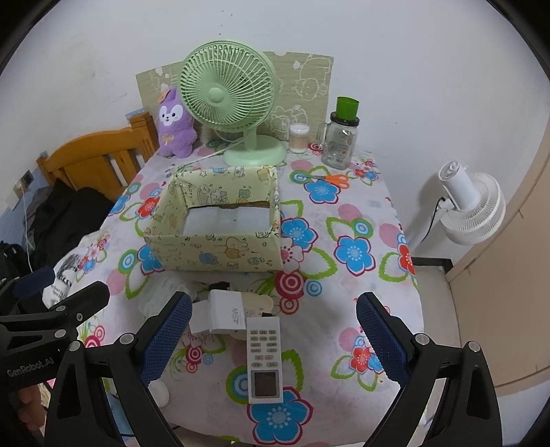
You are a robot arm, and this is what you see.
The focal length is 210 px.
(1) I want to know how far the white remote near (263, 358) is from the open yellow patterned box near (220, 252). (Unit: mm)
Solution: 152 mm
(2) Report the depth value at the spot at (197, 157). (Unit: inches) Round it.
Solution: 22 in
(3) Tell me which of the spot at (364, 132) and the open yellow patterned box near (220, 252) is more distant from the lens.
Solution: The spot at (364, 132)
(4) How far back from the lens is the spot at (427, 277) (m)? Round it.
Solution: 1.09 m
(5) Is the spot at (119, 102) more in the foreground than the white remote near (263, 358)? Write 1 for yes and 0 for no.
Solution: 0
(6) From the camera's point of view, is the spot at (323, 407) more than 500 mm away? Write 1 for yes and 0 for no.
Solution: 0
